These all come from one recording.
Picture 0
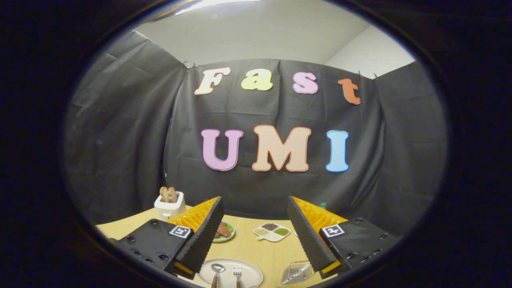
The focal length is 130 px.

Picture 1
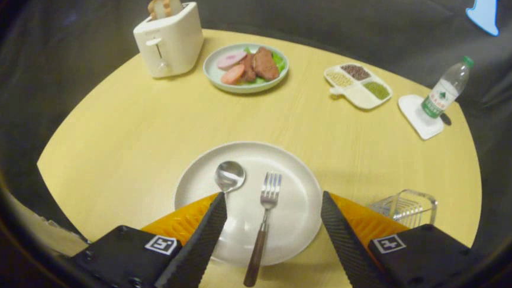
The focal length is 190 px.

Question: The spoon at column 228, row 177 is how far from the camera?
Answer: Estimated at 11 inches.

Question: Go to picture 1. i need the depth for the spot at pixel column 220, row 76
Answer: Maybe 18 inches.

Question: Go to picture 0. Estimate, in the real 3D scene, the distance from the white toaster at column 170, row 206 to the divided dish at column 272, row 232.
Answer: My estimate is 20 inches.

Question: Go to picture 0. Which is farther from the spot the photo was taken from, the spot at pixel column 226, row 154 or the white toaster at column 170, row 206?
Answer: The spot at pixel column 226, row 154 is further away.

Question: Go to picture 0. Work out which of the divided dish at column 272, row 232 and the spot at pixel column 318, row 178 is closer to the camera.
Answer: The divided dish at column 272, row 232, it seems.

